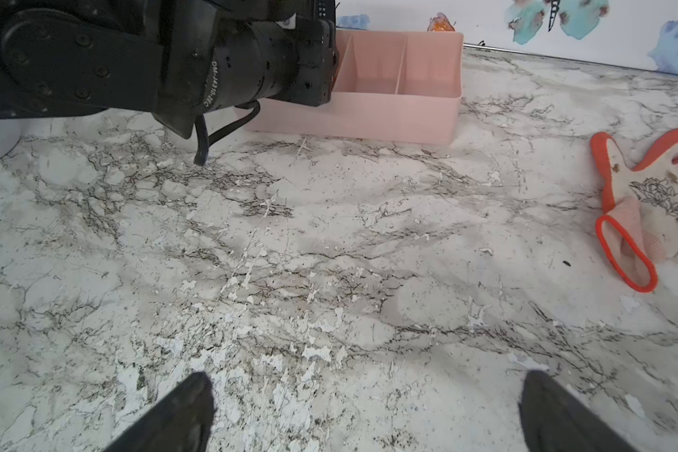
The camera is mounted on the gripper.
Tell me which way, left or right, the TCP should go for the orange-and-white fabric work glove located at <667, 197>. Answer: right
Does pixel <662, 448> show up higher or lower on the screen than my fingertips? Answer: lower
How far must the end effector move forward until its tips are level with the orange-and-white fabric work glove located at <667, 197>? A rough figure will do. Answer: around 23 cm
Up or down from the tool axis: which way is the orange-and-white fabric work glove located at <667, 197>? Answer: down
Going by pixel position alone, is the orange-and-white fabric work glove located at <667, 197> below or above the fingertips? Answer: above
